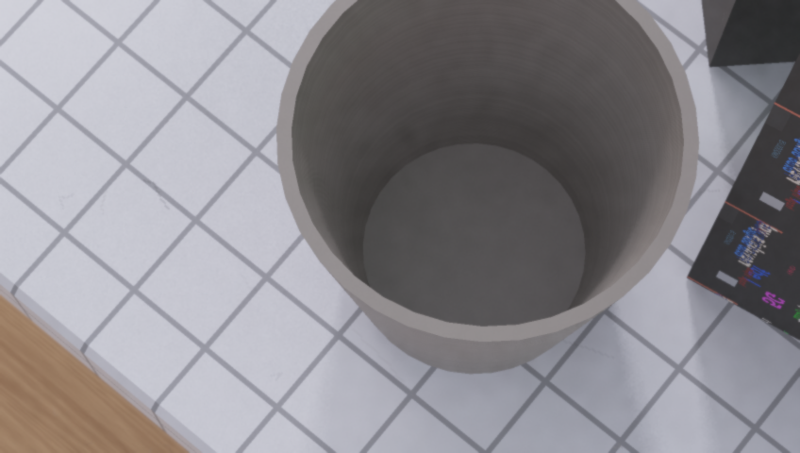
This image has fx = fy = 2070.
(1) The point at (565, 334) vs the point at (541, 185), which is nearer the lens? Answer in a sentence.
Solution: Comparing the point at (565, 334) and the point at (541, 185), the smaller distance from the camera belongs to the point at (565, 334).
(2) The point at (758, 139) vs the cup at (486, 166), which is nearer the lens? Answer in a sentence.
Solution: Comparing the point at (758, 139) and the cup at (486, 166), the smaller distance from the camera belongs to the point at (758, 139).
(3) is the point at (714, 266) closer than 960 millimeters to the camera
Answer yes or no.
Solution: yes
(4) Estimate the distance between the camera and the point at (376, 260). Roughly is fine. Answer in a sentence.
Solution: In this image, the depth of the point at (376, 260) is roughly 486 millimeters.
(5) please estimate depth for the point at (663, 14)
Roughly is fine. Answer in a sentence.
Solution: The range from the camera to the point at (663, 14) is 507 millimeters.
(6) what's the real distance the cup at (486, 166) to the point at (714, 266)
Roughly is fine. Answer in a sentence.
Solution: The distance of the cup at (486, 166) from the point at (714, 266) is about 60 millimeters.
(7) What's the range from the camera to the point at (753, 40)? Roughly is fine. Answer in a sentence.
Solution: Looking through the camera, the point at (753, 40) is about 487 millimeters away.
